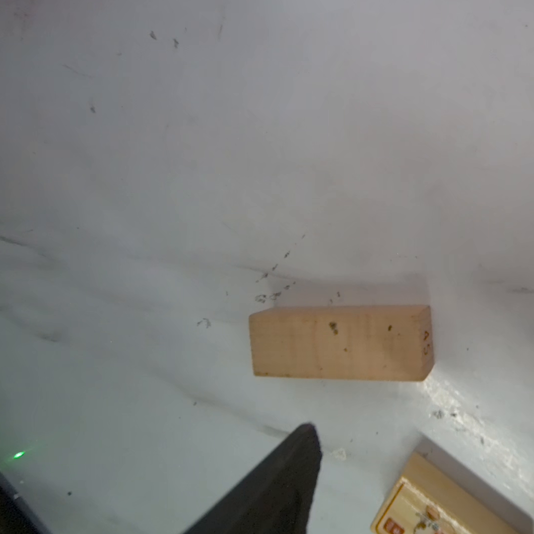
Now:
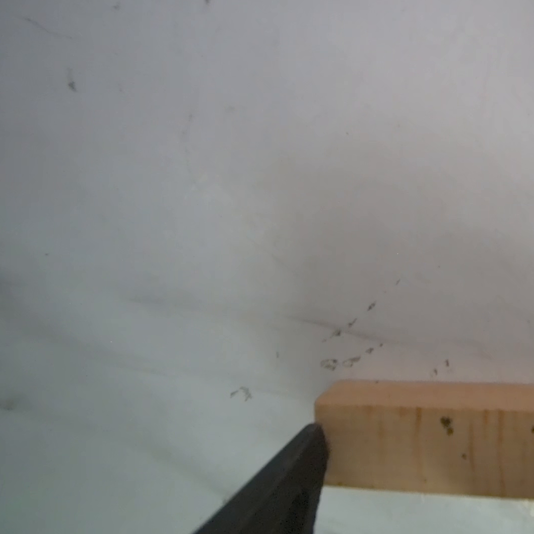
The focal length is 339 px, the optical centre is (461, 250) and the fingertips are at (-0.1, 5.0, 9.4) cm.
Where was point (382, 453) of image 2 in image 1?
[292, 350]
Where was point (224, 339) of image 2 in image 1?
[191, 283]
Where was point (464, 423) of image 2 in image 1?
[344, 325]
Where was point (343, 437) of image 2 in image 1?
[267, 340]
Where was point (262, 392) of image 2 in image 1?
[217, 321]
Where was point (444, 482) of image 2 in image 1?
[334, 369]
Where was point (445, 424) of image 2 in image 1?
[332, 327]
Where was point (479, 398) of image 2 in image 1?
[356, 310]
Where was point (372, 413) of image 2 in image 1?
[285, 322]
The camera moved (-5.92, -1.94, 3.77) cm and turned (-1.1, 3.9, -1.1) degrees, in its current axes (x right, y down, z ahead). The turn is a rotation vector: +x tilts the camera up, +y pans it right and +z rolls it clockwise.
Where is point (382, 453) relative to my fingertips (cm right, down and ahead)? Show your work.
Match in image 1: (292, 350)
Lens distortion: small
Without the rotation = (292, 350) rotated by (1.1, -3.9, 1.1) degrees = (261, 343)
Shift in x = 261 − 382 = -121 px
Pixels from centre = 261 − 461 = -200 px
Depth = (focal length × move right − pixels from centre × move ahead) / shift = (339 × (-5.92) − (-200) × 3.77) / (-121) = (-2006.88 − (-754)) / (-121) = -1252.88 / (-121) = 10.4 cm
Right of the camera ≈ -2.4 cm
Down from the camera ≈ 5.8 cm
Offset = (right, down, depth) − fingertips = (-2.4, 5.8, 10.4) − (-0.1, 5.0, 9.4) = (-2.3, 0.8, 1.0) cm
Between the fingers? maybe
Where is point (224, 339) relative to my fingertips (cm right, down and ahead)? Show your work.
Match in image 1: (191, 283)
Lens distortion: small
Without the rotation = (191, 283) rotated by (1.1, -3.9, 1.1) degrees = (151, 272)
Shift in x = 151 − 224 = -73 px
Pixels from centre = 151 − 461 = -310 px
Depth = (focal length × move right − pixels from centre × move ahead) / shift = (339 × (-5.92) − (-310) × 3.77) / (-73) = (-2006.88 − (-1168.7)) / (-73) = -838.18 / (-73) = 11.5 cm
Right of the camera ≈ -8.0 cm
Down from the camera ≈ 2.8 cm
Offset = (right, down, depth) − fingertips = (-8.0, 2.8, 11.5) − (-0.1, 5.0, 9.4) = (-7.9, -2.2, 2.1) cm
Between the fingers? no
